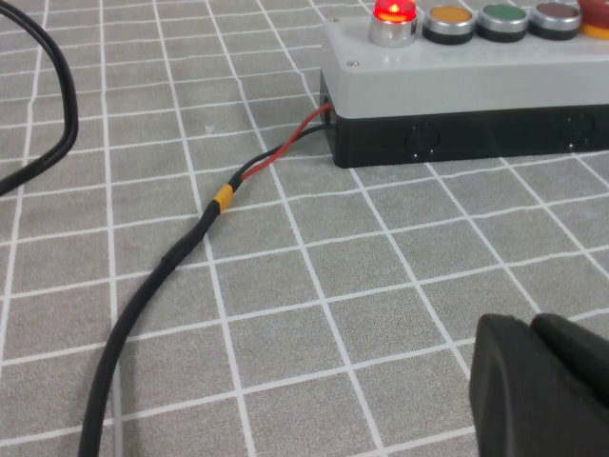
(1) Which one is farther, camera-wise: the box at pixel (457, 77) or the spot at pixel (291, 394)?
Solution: box at pixel (457, 77)
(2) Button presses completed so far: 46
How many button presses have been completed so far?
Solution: 46 button presses have been completed so far.
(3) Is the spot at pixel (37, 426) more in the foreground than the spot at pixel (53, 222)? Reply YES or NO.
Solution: YES
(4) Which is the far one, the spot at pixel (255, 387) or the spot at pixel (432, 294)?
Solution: spot at pixel (432, 294)
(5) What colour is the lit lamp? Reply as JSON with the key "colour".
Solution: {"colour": "red"}
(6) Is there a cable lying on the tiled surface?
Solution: Yes, a cable is lying on the tiles.
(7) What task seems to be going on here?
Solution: The robot seems to be getting ready to work with a control box that has push buttons.
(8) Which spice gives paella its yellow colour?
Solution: Saffron
